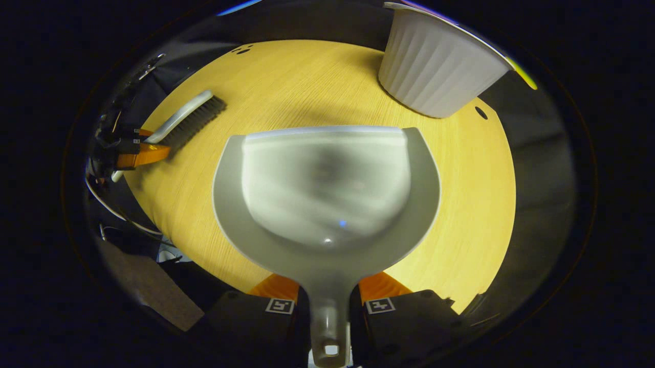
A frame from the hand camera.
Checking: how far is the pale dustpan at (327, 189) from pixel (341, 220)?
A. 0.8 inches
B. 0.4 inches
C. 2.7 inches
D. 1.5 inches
D. 1.5 inches
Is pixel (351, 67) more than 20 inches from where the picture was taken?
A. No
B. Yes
A. No
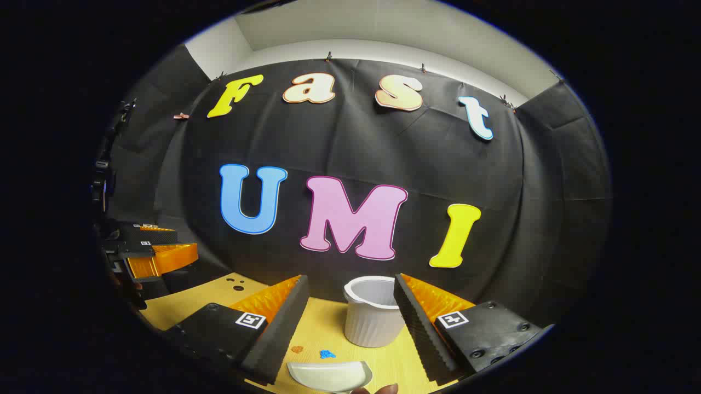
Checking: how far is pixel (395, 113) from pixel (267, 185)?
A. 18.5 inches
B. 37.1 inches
A. 18.5 inches
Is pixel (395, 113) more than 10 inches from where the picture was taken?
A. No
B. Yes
B. Yes
